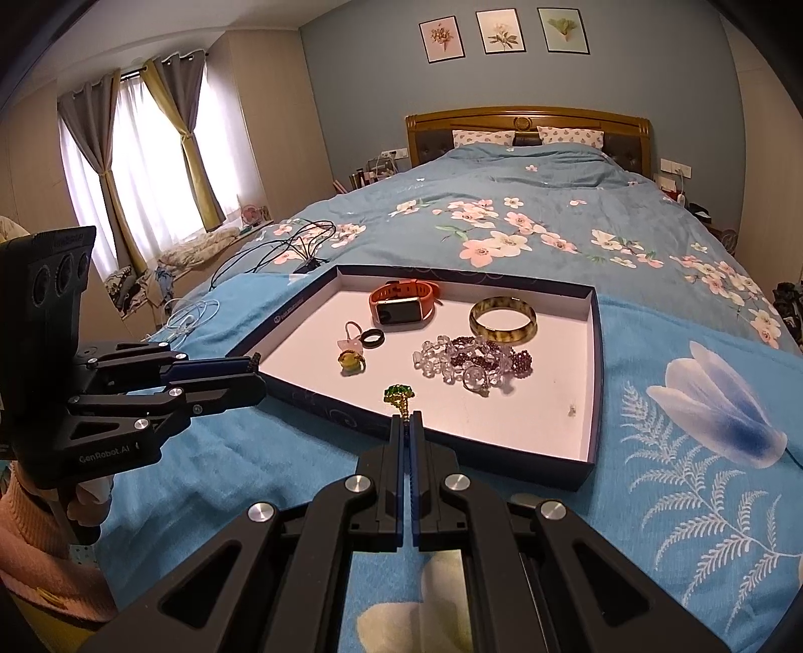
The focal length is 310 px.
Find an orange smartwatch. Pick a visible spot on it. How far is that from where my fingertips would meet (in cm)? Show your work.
Where the fingertips would meet: pixel (405, 433), depth ~ 12.9 cm
Orange smartwatch: pixel (400, 302), depth ~ 28.3 cm
Forward = object depth - fingertip depth = 28.3 - 12.9 = 15.4 cm
Right of the fingertips ~ -0.4 cm
Down from the fingertips ~ -7.8 cm
Distance = sqrt(forward**2 + right**2 + down**2) = sqrt(15.4**2 + (-0.4)**2 + (-7.8)**2) = 17.3 cm
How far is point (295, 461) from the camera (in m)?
0.194
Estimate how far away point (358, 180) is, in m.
2.263
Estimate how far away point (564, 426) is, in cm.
17.8
